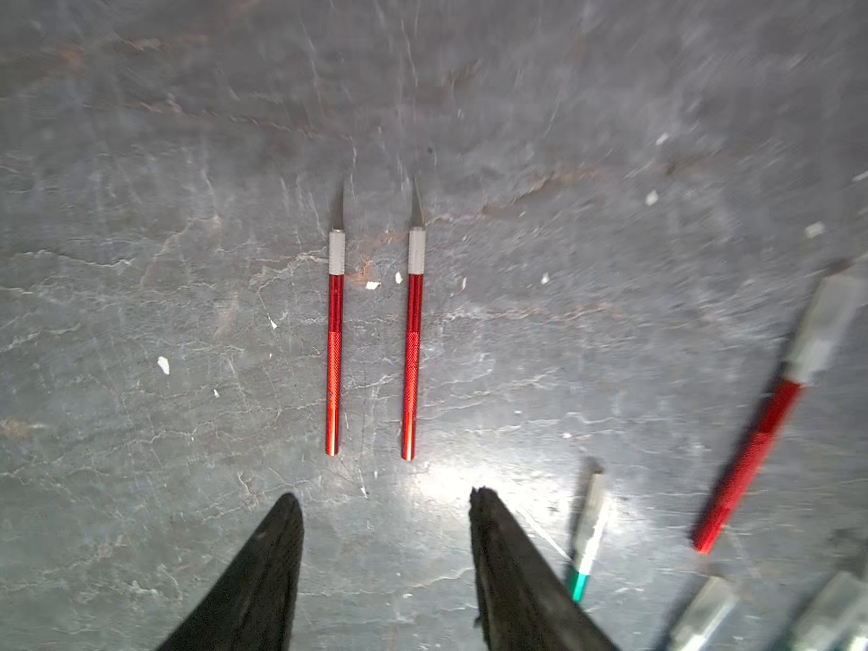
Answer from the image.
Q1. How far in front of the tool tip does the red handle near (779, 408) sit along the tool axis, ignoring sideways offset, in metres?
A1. 0.073 metres

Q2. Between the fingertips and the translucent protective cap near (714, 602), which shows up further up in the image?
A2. the fingertips

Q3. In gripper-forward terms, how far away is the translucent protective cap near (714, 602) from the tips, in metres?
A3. 0.047 metres

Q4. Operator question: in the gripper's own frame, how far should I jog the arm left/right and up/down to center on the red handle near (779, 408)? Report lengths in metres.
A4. 0.187 metres to the right, 0.029 metres down

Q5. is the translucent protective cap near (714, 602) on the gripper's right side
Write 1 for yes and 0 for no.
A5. 1

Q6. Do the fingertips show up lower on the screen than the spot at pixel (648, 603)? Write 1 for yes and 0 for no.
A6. 0

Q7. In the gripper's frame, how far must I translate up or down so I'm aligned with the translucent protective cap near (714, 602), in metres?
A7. 0.133 metres down

